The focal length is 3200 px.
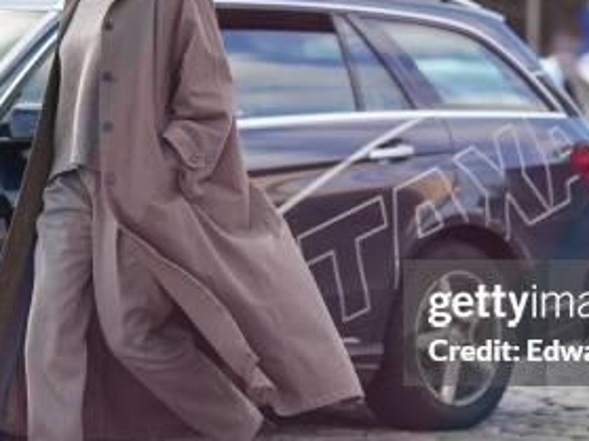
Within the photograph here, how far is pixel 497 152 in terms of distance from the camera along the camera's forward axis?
470 inches

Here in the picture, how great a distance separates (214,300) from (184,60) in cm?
68

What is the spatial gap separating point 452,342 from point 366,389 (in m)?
0.36

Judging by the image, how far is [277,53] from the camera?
11571 mm

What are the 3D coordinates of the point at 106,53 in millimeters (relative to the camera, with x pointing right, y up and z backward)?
(-523, 465, -8908)

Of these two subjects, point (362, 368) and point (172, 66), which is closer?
point (172, 66)

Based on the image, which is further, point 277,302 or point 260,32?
point 260,32

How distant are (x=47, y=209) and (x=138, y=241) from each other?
1.01 ft

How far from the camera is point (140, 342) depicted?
8.84 m

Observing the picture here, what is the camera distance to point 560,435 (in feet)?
38.4

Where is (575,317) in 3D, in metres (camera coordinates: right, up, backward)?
(1.05, -0.36, -12.02)

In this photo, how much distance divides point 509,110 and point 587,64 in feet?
40.3

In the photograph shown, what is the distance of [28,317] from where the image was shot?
898cm

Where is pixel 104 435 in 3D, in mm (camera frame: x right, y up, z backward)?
(-536, -608, -9039)

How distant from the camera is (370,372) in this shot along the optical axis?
11.5m

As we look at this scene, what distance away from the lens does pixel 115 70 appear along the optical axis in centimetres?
888

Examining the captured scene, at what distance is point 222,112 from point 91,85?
37 cm

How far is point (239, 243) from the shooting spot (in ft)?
29.4

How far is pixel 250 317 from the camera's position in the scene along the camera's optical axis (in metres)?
8.96

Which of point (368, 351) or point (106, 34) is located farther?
point (368, 351)

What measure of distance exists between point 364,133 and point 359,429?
3.58 feet
